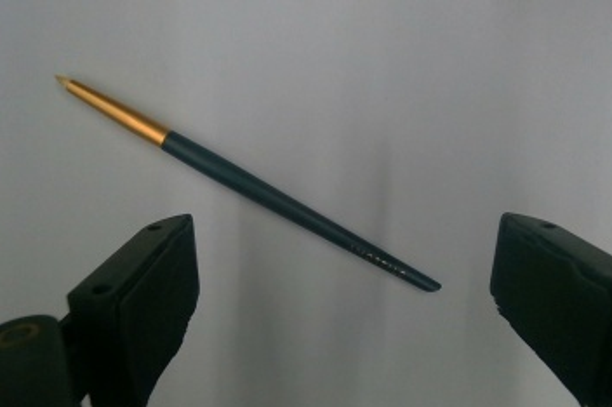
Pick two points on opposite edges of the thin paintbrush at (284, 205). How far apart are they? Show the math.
True span ~ 14.9 cm
Opposite edges: (58, 79), (437, 290)
Span in pixels = sqrt((437 - 58)**2 + (290 - 79)**2) = 434 px
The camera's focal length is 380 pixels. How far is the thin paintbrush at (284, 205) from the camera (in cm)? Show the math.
Depth = focal length * true span / span in pixels = 380 * 14.9 / 434 = 13.0 cm
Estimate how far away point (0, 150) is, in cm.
12.6
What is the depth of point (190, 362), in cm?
13.7
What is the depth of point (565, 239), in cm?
7.9
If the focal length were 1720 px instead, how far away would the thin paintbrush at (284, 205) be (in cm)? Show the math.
Depth = focal length * true span / span in pixels = 1720 * 14.9 / 434 = 59.1 cm
